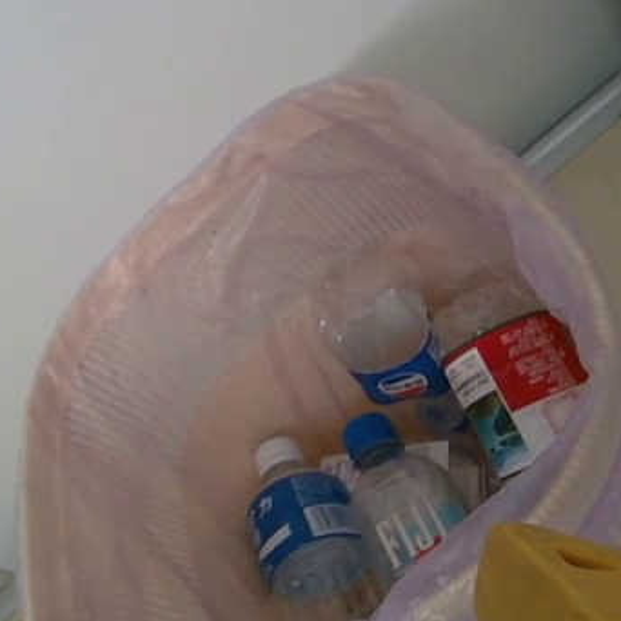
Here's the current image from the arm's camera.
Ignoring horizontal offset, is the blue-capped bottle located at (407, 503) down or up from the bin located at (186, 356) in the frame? down
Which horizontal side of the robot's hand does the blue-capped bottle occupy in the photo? right
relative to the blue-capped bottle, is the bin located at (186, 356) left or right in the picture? left
